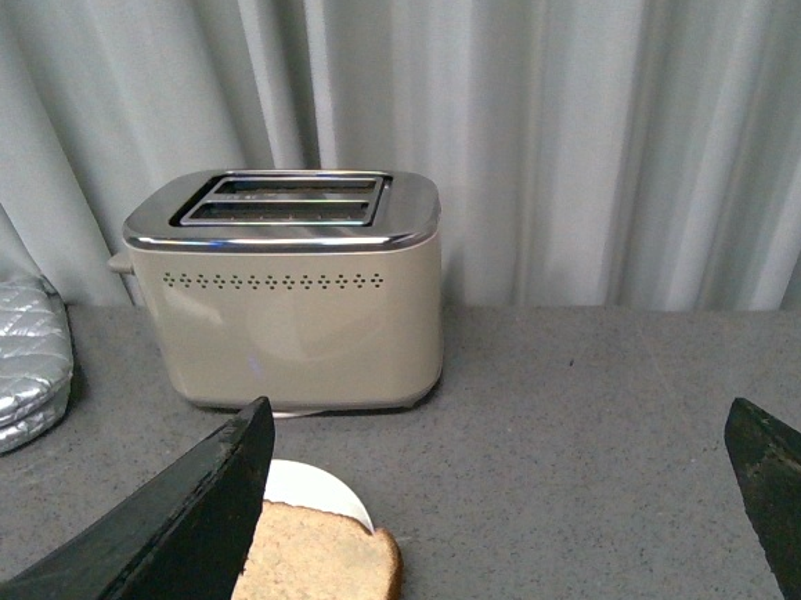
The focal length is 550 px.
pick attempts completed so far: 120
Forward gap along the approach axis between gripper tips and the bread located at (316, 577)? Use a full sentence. The forward offset of the bread located at (316, 577) from the gripper's fingertips along the approach axis is 131 millimeters.
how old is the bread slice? Can't tell the bread's age from a photo.
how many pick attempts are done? 120 pick attempts have been completed so far.
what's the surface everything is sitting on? a grey speckled tabletop
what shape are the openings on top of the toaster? They're long, narrow rectangular slots.
